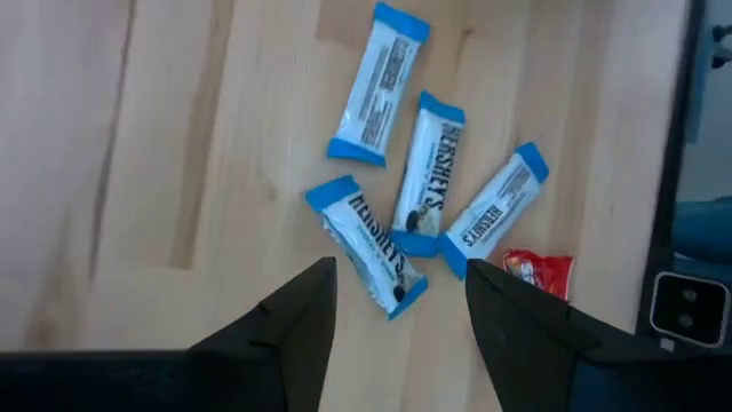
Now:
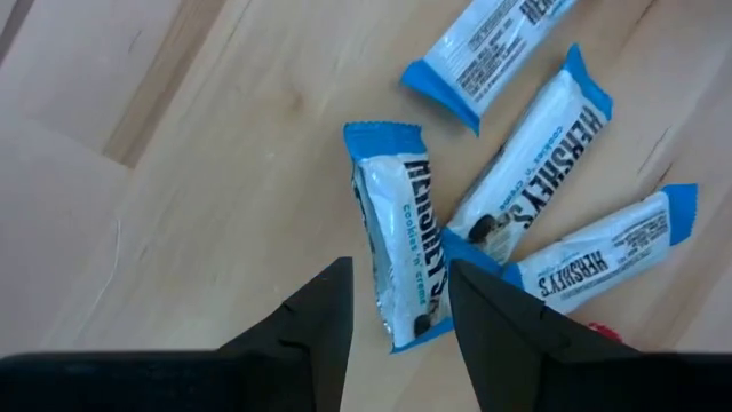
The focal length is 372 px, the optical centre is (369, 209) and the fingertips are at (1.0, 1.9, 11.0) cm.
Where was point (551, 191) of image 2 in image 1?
[446, 181]
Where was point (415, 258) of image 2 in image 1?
[376, 254]
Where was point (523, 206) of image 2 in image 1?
[432, 197]
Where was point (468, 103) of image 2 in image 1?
[373, 151]
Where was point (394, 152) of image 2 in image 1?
[340, 198]
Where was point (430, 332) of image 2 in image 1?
[408, 296]
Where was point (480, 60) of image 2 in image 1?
[369, 124]
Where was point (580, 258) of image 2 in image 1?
[484, 213]
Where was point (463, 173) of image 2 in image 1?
[389, 192]
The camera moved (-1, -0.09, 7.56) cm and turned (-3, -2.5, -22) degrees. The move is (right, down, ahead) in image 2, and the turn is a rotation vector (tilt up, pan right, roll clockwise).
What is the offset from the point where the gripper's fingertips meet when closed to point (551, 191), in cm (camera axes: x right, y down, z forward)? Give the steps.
In image 1: (446, 181)
Lens distortion: small
With the camera's turn undone = (446, 181) rotated by (3, 2.5, 22) degrees = (472, 196)
Shift in x = 472 - 551 = -79 px
Pixels from centre = 472 - 369 = 103 px
Depth = (focal length * move right - pixels from centre * move ahead) / shift = (372 * (-1) - 103 * 7.56) / (-79) = (-372 - 778.68) / (-79) = -1150.68 / (-79) = 14.6 cm
Right of the camera = (x - centre x) * depth / focal length = (551 - 369) * 14.6 / 372 = 7.1 cm
Down from the camera = (y - centre y) * depth / focal length = (191 - 209) * 14.6 / 372 = -0.7 cm
Offset = (right, down, depth) - fingertips = (7.1, -0.7, 14.6) - (1.0, 1.9, 11.0) = (6.1, -2.6, 3.6) cm
Would the fingertips close on that exact spot? no
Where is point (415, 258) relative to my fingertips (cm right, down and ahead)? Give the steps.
In image 1: (376, 254)
Lens distortion: small
With the camera's turn undone = (376, 254) rotated by (3, 2.5, 22) degrees = (378, 237)
Shift in x = 378 - 415 = -37 px
Pixels from centre = 378 - 369 = 9 px
Depth = (focal length * move right - pixels from centre * move ahead) / shift = (372 * (-1) - 9 * 7.56) / (-37) = (-372 - 68.04) / (-37) = -440.04 / (-37) = 11.9 cm
Right of the camera = (x - centre x) * depth / focal length = (415 - 369) * 11.9 / 372 = 1.5 cm
Down from the camera = (y - centre y) * depth / focal length = (258 - 209) * 11.9 / 372 = 1.6 cm
Offset = (right, down, depth) - fingertips = (1.5, 1.6, 11.9) - (1.0, 1.9, 11.0) = (0.5, -0.3, 0.9) cm
Would the fingertips close on that exact spot? maybe
